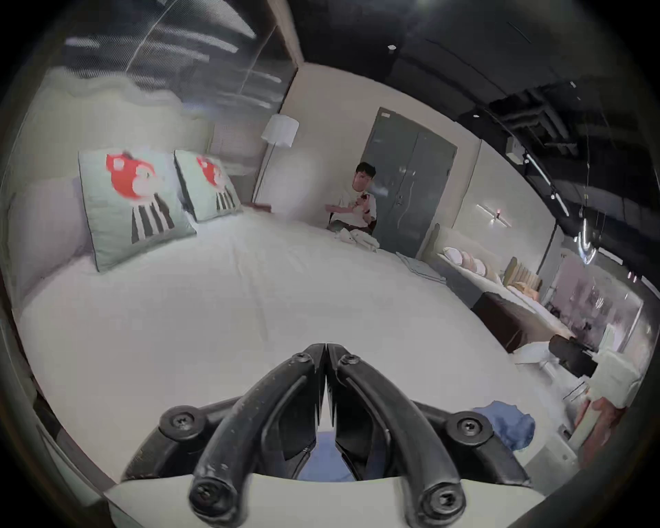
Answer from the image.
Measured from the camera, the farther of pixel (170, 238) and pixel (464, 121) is pixel (464, 121).
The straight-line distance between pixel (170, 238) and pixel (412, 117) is 3.4 m.
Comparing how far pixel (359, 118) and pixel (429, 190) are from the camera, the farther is pixel (429, 190).
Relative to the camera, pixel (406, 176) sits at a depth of 2.7 m.
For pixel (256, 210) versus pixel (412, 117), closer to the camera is pixel (256, 210).
